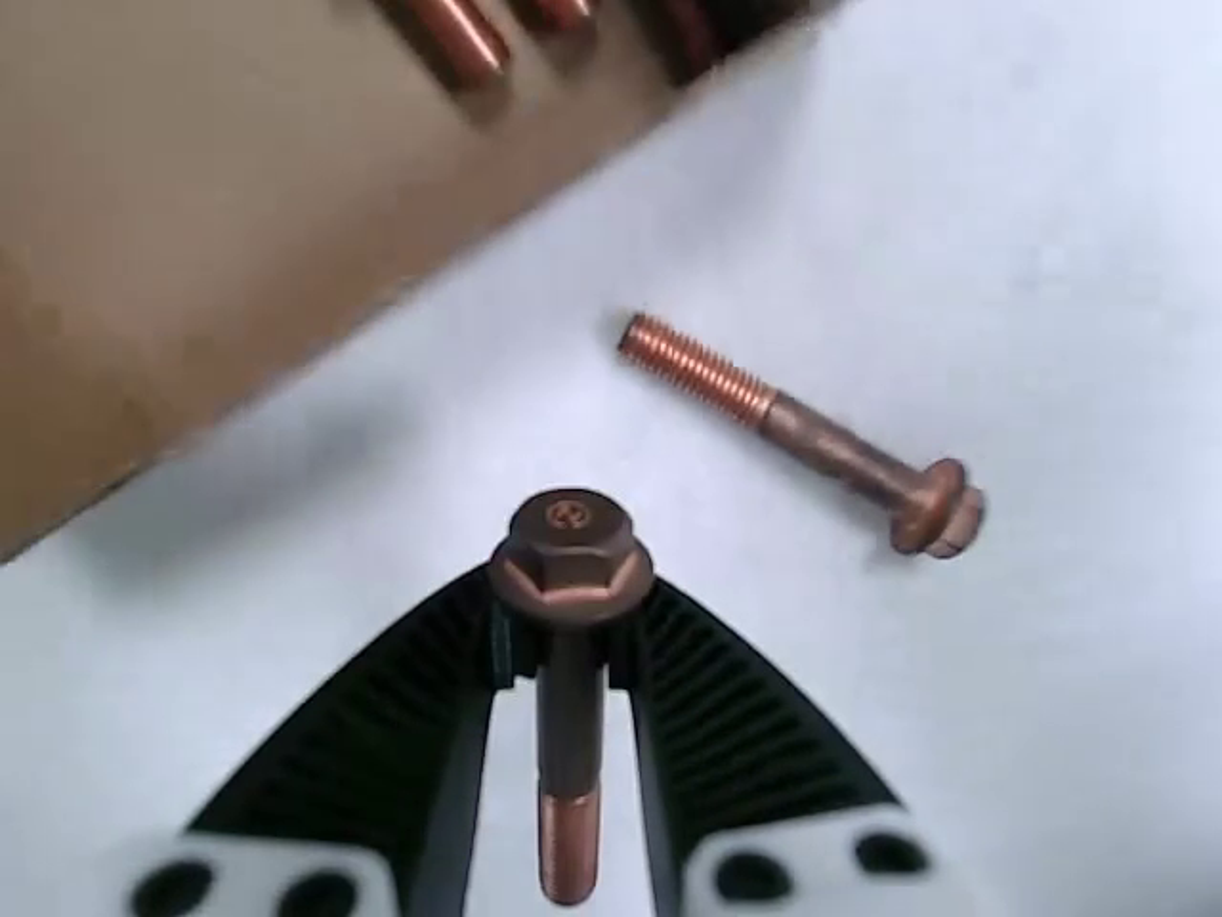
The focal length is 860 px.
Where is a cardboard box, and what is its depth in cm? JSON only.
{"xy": [193, 230], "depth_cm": 14.9}
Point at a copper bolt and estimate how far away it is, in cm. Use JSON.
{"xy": [568, 726], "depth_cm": 12.8}
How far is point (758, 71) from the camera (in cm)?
13.7
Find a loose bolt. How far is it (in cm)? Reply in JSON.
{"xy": [802, 436], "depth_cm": 15.2}
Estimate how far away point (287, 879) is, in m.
0.074
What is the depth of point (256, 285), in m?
0.152
